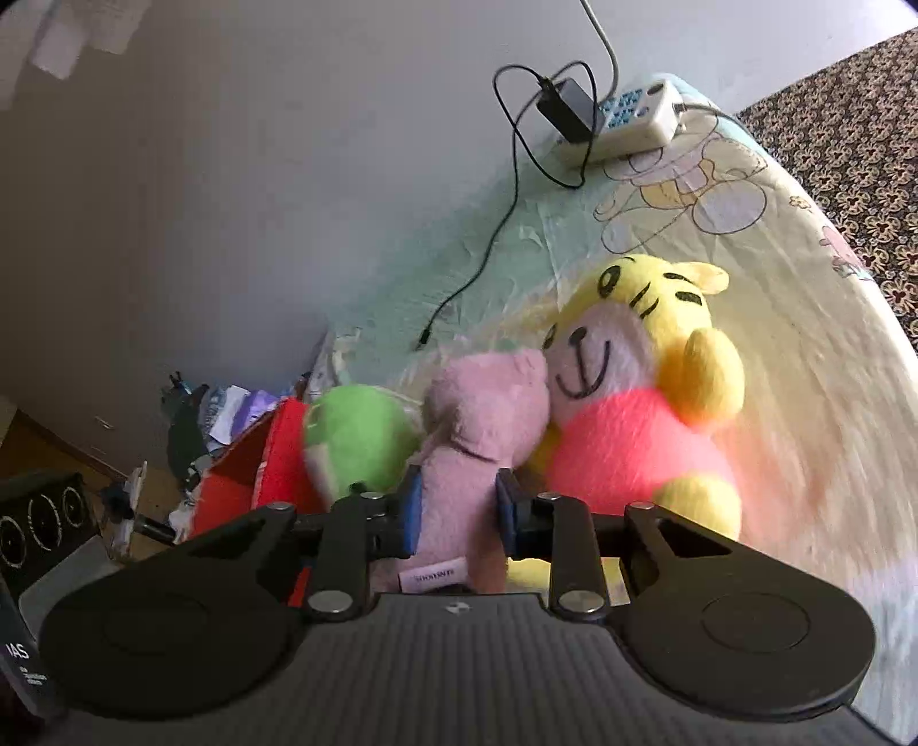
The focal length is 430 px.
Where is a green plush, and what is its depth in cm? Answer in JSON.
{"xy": [358, 434], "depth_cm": 24.4}
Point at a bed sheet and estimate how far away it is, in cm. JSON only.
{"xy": [820, 446], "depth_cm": 15.3}
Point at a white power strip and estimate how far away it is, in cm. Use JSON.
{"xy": [642, 120], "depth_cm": 34.5}
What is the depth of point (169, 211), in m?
0.650
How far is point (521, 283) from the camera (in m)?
0.422
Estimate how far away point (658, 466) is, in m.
0.157
